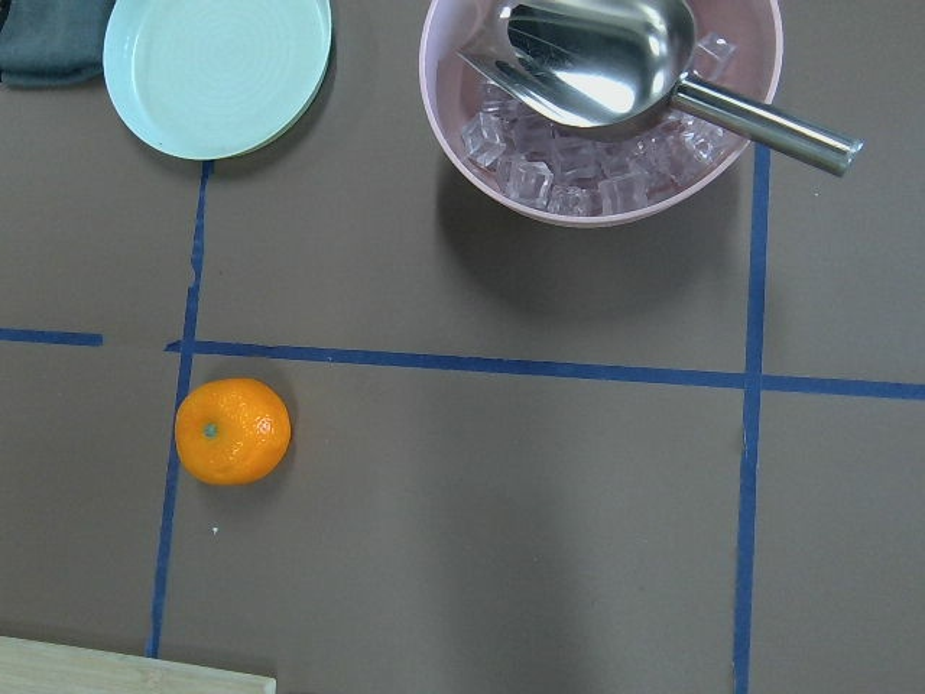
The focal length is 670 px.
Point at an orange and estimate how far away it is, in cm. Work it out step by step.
Position in the image: (233, 430)
Opposite edges: (175, 430), (289, 430)
Size in the image = 289 − 175 = 114 px
Real size ≈ 7.3 cm
Distance from the camera = focal length × real size ÷ size in the image = 670 × 7.3 ÷ 114 = 42.9 cm
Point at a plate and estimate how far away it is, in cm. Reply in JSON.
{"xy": [210, 78], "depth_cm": 51.9}
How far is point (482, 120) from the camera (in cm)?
42.1
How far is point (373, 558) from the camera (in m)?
0.47
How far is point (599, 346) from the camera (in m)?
0.45
